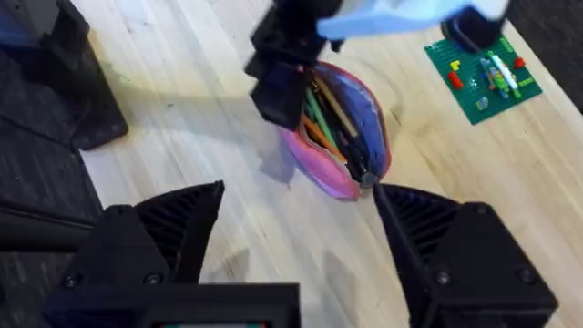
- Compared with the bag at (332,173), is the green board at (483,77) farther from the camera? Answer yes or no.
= Yes.
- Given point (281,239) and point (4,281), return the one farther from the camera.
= point (4,281)
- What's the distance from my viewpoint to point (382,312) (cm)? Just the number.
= 45.7
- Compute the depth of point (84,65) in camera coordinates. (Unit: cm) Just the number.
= 48.5
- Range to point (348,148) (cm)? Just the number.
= 46.9
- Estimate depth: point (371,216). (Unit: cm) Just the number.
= 49.3
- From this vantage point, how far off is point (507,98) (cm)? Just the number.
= 57.6
